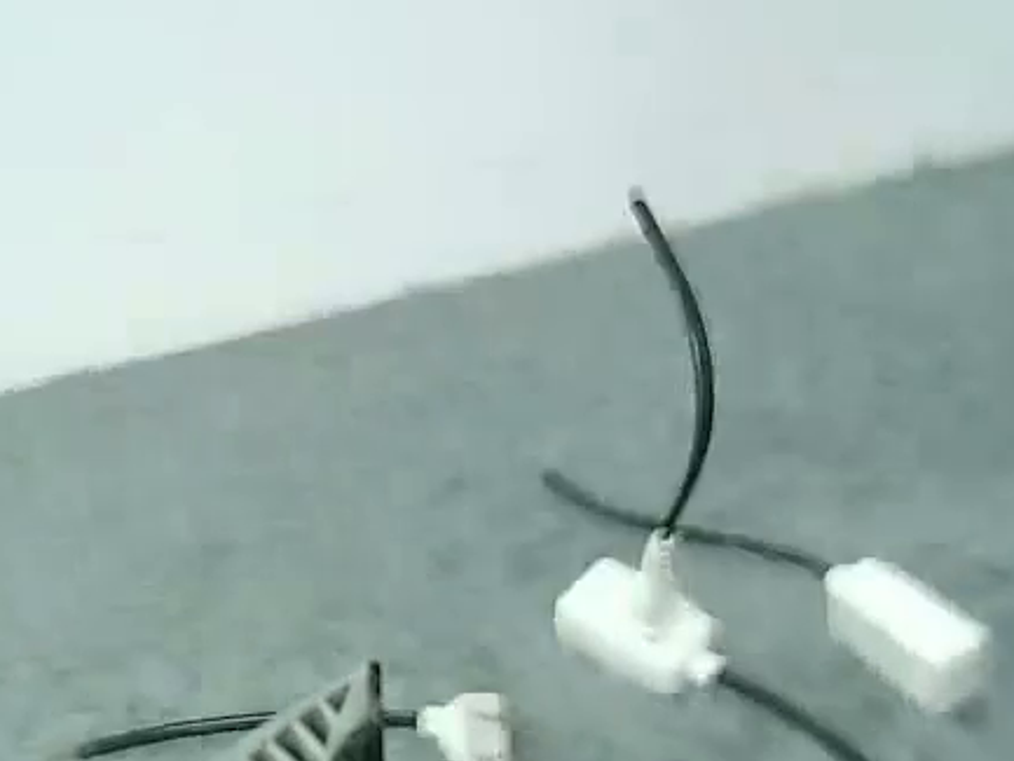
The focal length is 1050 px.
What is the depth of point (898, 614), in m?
0.342
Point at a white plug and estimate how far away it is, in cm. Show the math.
Location: (888, 616)
Edges: (878, 670), (931, 590)
Apparent span = sqrt((931 - 878)^2 + (670 - 590)^2) = 96 px
True span: about 3.2 cm
Depth = focal length * true span / apparent span = 1050 * 3.2 / 96 = 35.0 cm
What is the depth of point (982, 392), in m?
0.470
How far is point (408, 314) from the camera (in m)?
0.574
